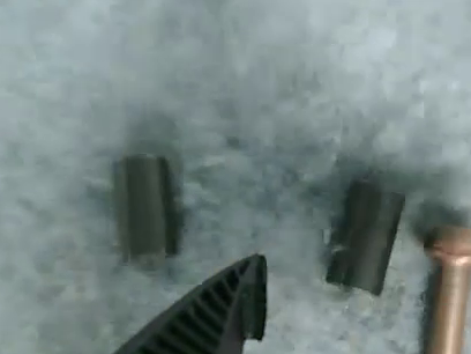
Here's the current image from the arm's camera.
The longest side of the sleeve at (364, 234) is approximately 4cm.
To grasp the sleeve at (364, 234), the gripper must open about 2cm.
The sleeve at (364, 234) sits 16cm from the camera.
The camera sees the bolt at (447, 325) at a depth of 15cm.
